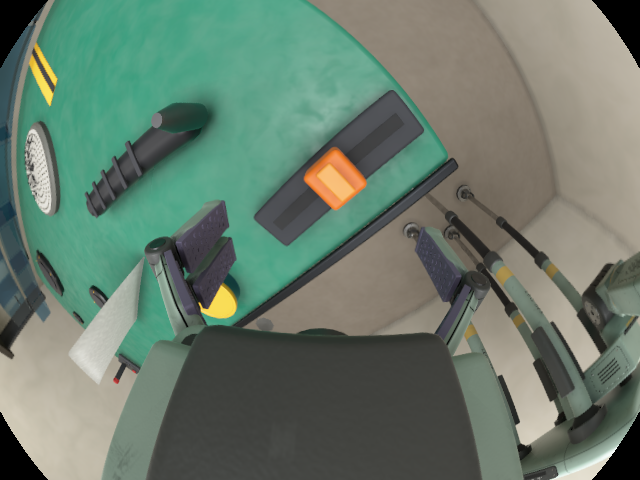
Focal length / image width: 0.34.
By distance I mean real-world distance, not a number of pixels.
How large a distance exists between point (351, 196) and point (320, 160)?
0.175 feet

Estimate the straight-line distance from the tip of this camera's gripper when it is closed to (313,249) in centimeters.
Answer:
22.0

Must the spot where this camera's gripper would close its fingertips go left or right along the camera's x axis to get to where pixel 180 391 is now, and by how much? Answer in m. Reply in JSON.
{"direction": "left", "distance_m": 0.016}

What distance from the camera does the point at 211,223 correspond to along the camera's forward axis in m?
0.108

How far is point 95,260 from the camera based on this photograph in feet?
1.312

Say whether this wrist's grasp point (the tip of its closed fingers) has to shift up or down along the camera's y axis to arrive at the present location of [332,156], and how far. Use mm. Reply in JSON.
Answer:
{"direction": "up", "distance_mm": 85}

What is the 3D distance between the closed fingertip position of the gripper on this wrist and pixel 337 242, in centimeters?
21.3

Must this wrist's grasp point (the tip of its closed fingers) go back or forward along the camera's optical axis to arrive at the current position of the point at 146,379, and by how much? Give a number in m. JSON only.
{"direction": "back", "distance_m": 0.103}

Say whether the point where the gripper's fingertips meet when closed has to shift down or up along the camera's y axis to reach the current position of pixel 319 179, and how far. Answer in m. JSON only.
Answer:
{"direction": "up", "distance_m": 0.061}

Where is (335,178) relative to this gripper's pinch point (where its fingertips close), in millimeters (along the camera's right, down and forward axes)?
(14, -62, 93)

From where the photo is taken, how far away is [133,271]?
0.343 m

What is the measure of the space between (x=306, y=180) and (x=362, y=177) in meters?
0.062

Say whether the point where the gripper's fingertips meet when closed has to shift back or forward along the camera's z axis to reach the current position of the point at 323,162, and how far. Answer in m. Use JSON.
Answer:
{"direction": "forward", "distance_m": 0.091}

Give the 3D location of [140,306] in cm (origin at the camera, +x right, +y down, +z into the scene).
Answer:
(-53.9, 20.0, 48.0)

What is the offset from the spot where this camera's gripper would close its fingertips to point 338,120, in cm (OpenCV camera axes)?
(2.1, -14.9, 11.7)

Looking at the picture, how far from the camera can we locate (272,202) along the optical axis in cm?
29.0

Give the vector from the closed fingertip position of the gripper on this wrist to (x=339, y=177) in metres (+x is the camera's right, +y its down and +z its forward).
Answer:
(0.018, -0.063, 0.092)

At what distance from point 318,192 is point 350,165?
47 mm

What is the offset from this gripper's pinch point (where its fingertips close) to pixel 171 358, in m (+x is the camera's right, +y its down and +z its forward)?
(-0.035, 0.029, -0.097)

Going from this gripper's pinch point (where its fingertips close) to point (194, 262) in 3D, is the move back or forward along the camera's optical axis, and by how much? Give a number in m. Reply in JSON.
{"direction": "back", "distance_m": 0.040}
